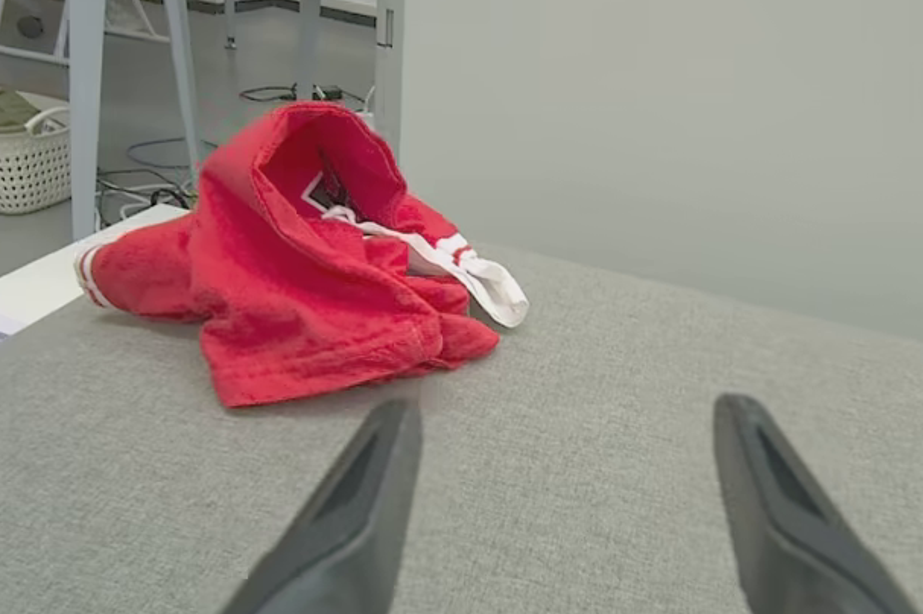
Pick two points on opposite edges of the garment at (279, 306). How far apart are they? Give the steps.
Real size ≈ 13.0 cm
Opposite edges: (211, 372), (405, 187)
Apparent size = √((405 − 211)² + (372 − 187)²) = 268 px
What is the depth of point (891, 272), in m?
0.675
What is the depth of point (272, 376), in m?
0.314
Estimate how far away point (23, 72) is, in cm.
181.9
